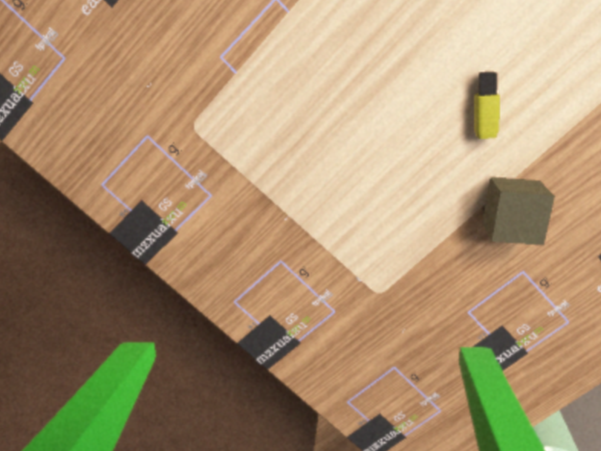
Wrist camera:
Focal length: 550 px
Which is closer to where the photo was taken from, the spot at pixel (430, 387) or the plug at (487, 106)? The plug at (487, 106), I think.
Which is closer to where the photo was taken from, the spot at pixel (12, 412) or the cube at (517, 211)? The cube at (517, 211), I think.
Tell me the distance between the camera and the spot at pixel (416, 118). Estimated at 17.0 inches.
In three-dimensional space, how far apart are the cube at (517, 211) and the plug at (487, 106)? About 3.3 inches, straight-line.
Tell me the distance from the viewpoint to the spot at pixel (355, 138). The spot at pixel (355, 138) sits about 17.5 inches away.
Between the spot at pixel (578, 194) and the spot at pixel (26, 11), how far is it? About 17.9 inches apart.
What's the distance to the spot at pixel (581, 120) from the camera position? The spot at pixel (581, 120) sits about 16.5 inches away.
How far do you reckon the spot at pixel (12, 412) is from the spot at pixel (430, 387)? Estimated: 15.8 inches.
